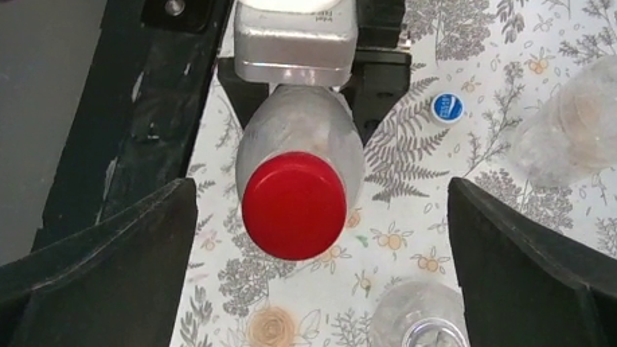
### What's the minimum gripper opening that fits around the red cap at (293, 202)? [m] Format: JSON
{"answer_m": 0.031}

### Depth-wise, which is further back, the blue bottle cap at (446, 105) or the red cap at (293, 202)? Format: JSON
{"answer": "blue bottle cap"}

